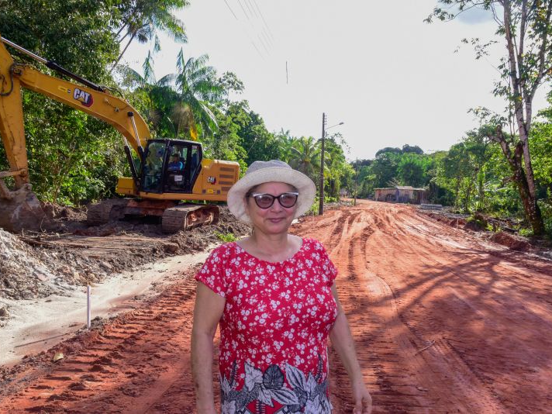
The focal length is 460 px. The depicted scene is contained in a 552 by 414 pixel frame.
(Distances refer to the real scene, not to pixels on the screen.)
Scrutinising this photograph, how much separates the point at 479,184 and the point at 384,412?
31.4 m

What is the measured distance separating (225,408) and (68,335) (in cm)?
405

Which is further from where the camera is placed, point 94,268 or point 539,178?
point 539,178

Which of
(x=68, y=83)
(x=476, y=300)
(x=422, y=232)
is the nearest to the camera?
(x=476, y=300)

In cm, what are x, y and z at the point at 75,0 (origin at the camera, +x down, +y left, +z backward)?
(-604, 586, -1345)

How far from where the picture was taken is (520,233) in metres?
17.8

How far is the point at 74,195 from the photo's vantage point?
1966cm

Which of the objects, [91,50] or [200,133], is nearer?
[91,50]

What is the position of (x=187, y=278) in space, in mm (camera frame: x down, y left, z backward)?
(1321, 1636, -8484)

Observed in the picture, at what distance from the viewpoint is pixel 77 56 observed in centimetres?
1353

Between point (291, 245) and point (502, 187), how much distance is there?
31032mm

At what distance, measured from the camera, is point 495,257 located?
12186mm

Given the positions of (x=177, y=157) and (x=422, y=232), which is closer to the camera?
(x=177, y=157)

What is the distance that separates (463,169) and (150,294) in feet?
118

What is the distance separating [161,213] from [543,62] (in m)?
13.2

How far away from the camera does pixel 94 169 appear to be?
20.3m

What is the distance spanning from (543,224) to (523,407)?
14794mm

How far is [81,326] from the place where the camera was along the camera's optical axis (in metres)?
5.65

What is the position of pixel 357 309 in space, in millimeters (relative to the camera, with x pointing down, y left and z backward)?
(1469, -1158, -6600)

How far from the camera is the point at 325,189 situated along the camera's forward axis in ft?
208

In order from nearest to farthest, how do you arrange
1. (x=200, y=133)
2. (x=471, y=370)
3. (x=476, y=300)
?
(x=471, y=370), (x=476, y=300), (x=200, y=133)

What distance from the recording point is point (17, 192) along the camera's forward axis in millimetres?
9932

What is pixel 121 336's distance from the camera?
5261mm
